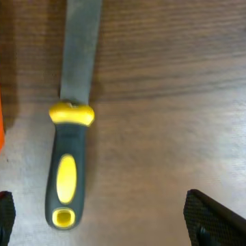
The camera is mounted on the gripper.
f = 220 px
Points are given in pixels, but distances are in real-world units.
What distance separates pixel (3, 20) from pixel (209, 187)?
Looks like 18.4cm.

Which is closest to the camera between pixel (49, 13) and pixel (209, 187)?
It looks like pixel (49, 13) is nearer.

For this image, determine the depth of pixel (57, 69).
Somewhere near 12.7cm.

How far into the scene is pixel (3, 20), counting from the camera?
The camera is 11.2cm from pixel (3, 20).

Distance of pixel (12, 102) from the lens?
Looks like 13.3cm.

In three-dimensional space, how far apart are pixel (57, 69) and pixel (12, 102)?
3.7cm

